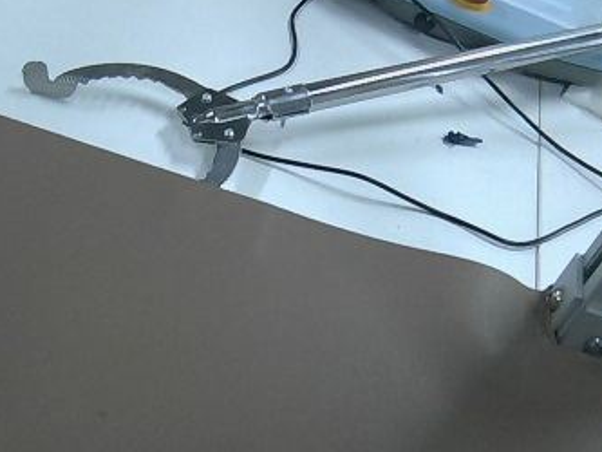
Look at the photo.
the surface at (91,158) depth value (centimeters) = 36
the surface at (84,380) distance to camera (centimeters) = 28
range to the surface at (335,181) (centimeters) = 56
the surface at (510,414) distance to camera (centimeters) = 31
